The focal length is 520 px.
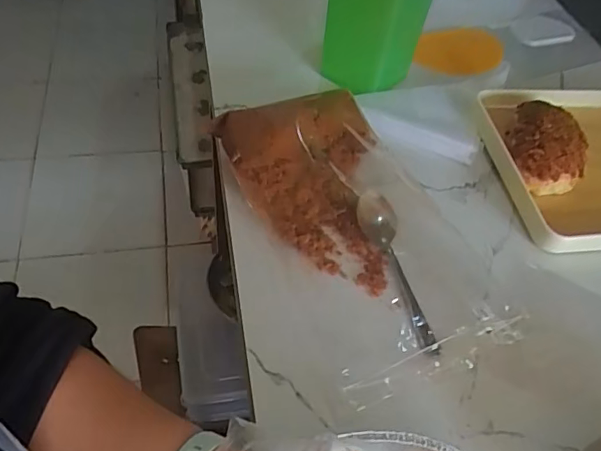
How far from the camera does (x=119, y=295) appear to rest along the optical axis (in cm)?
147.0

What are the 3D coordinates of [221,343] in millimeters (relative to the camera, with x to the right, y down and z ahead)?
(-165, 246, 1080)

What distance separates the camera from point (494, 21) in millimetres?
905

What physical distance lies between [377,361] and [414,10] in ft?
1.323

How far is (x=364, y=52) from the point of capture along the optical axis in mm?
653

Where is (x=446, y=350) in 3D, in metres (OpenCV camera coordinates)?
(0.123, 0.106, 0.442)

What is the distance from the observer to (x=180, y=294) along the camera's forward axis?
4.668 ft

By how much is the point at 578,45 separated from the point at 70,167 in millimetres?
1557

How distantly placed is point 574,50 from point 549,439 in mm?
596

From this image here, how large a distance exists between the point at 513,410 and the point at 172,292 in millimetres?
1143

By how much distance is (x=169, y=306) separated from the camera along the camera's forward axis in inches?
56.31

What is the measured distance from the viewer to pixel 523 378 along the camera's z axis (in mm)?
443

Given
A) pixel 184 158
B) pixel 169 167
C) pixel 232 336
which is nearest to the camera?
pixel 184 158

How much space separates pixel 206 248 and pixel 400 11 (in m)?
1.014

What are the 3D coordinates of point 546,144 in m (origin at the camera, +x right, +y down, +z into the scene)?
(0.265, -0.088, 0.566)

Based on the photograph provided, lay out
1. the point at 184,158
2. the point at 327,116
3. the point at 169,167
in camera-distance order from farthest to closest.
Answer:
the point at 169,167
the point at 184,158
the point at 327,116

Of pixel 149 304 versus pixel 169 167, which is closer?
pixel 149 304

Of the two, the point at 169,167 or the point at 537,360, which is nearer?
the point at 537,360

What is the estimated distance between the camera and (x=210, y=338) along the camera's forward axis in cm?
109.0

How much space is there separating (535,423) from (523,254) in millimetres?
173

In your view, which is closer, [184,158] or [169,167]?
[184,158]

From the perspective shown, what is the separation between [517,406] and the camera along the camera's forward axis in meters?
0.431

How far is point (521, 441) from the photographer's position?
0.415 metres
